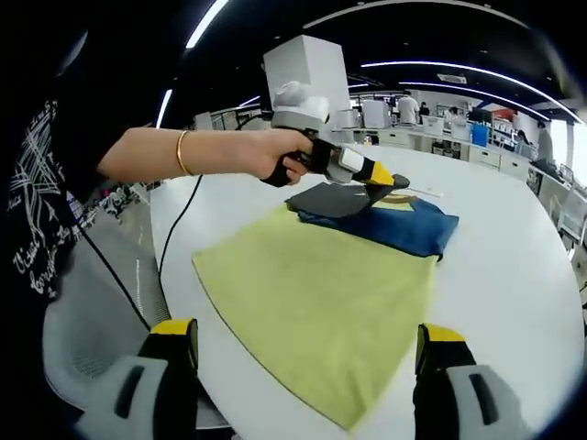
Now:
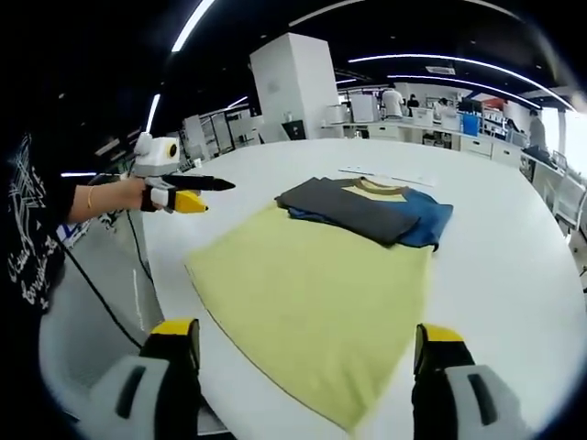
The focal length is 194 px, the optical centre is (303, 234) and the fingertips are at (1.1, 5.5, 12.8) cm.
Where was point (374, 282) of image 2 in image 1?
[379, 288]
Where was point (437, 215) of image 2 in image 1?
[443, 226]
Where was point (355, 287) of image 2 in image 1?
[361, 292]
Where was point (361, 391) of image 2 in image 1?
[361, 392]
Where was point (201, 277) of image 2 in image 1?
[208, 274]
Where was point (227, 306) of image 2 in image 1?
[233, 303]
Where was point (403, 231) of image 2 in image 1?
[409, 240]
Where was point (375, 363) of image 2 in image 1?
[376, 365]
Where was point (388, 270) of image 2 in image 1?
[393, 277]
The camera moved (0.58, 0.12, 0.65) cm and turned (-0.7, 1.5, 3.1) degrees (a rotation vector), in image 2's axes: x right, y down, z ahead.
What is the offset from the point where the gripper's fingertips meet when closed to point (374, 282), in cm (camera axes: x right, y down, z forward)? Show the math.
Same point in image 1: (379, 288)
Lens distortion: small
Corrected for the turn = (379, 288) rotated by (0.7, -1.5, -3.1) degrees = (376, 281)
Shift in x = 376 - 374 = 2 px, too small to triangulate
Estimated depth ≈ 21.0 cm
Right of the camera ≈ 8.2 cm
Down from the camera ≈ 5.6 cm
Offset = (right, down, depth) - fingertips = (8.2, 5.6, 21.0) - (1.1, 5.5, 12.8) = (7.1, 0.1, 8.2) cm
Between the fingers? no
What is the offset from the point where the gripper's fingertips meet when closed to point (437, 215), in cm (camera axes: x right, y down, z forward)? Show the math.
Same point in image 1: (443, 226)
Lens distortion: too large to triangulate
Estimated depth ≈ 26.6 cm
Right of the camera ≈ 22.4 cm
Down from the camera ≈ -3.1 cm
Offset = (right, down, depth) - fingertips = (22.4, -3.1, 26.6) - (1.1, 5.5, 12.8) = (21.3, -8.6, 13.8) cm
Between the fingers? no
